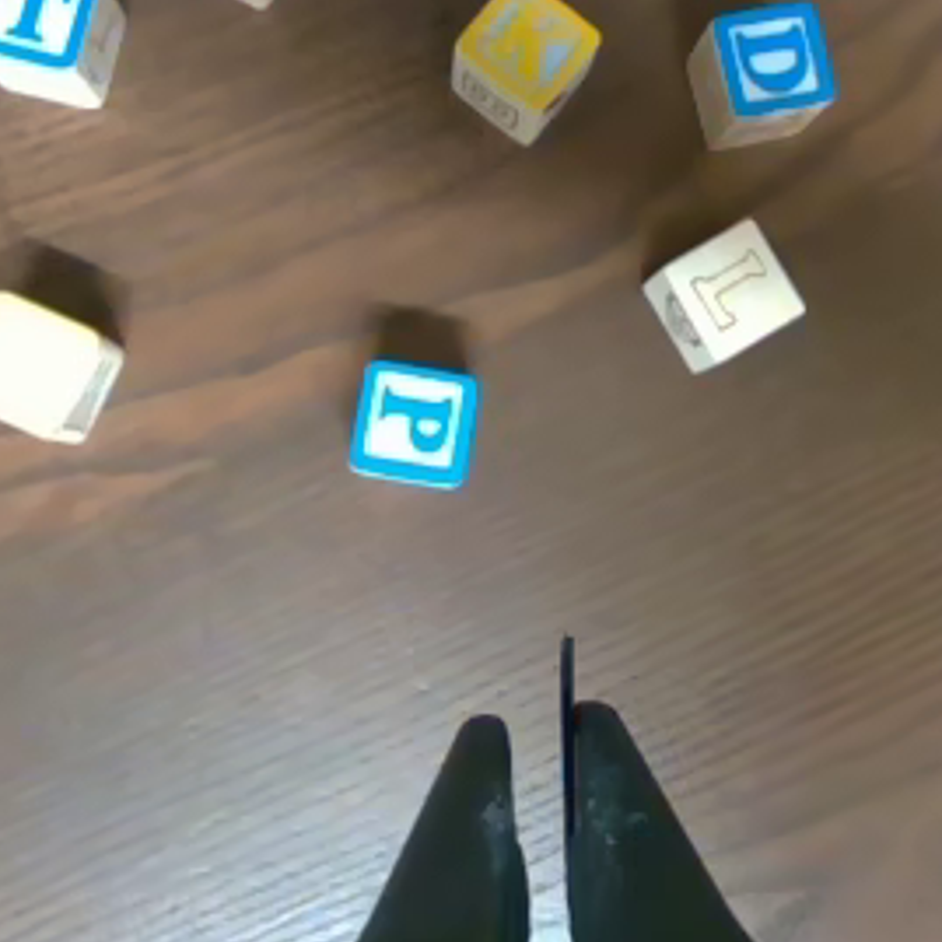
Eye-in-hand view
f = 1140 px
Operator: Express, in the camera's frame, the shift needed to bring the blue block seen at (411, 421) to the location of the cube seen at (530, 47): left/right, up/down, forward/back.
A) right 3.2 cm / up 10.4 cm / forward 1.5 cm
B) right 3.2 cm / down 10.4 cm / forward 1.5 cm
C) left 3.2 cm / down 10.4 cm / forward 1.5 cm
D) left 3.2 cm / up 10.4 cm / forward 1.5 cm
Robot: A
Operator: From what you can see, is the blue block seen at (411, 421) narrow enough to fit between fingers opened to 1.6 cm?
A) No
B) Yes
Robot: A
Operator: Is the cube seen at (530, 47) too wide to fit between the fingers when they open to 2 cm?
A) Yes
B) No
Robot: A
